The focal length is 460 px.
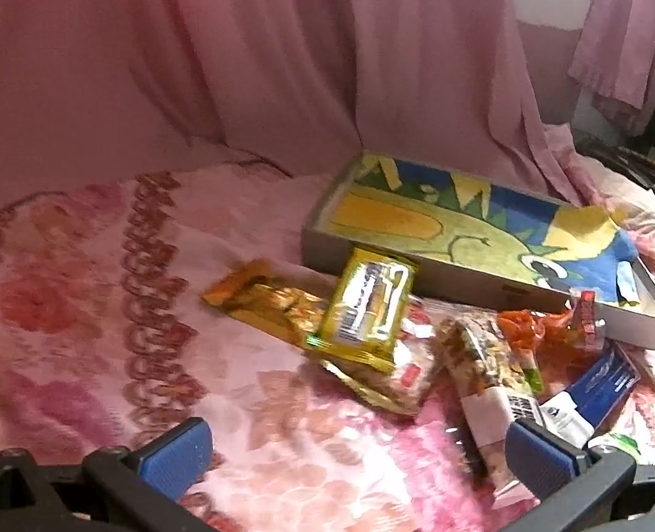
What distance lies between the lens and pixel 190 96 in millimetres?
580

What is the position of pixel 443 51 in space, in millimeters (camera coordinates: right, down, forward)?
(179, -351, 670)

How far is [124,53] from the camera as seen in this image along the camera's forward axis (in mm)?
539

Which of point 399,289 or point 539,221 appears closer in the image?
point 399,289

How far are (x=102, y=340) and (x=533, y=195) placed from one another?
53.8 cm

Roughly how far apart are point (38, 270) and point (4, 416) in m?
0.159

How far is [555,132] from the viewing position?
703 mm

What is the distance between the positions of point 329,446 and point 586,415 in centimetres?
18.9

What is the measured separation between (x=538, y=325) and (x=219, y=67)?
488 mm

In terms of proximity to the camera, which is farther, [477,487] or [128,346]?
[128,346]

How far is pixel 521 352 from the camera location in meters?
0.307

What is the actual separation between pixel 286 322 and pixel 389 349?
0.082 metres

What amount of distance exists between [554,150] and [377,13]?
1.204 feet

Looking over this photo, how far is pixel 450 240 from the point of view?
48.7 cm

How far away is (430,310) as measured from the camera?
1.088 ft

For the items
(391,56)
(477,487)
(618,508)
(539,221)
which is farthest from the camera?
(391,56)

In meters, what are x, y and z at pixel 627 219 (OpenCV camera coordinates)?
(0.443, -0.079, 0.579)

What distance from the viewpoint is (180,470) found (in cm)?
11.0

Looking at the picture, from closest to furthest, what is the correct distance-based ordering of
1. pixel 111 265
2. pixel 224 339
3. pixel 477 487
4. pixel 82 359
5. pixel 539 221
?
1. pixel 477 487
2. pixel 82 359
3. pixel 224 339
4. pixel 111 265
5. pixel 539 221

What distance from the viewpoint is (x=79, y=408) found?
0.234 m

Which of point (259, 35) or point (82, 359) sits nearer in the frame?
point (82, 359)

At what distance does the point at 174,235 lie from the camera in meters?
0.387

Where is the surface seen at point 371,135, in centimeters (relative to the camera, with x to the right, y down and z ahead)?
(6.9, -21.1, 71.8)
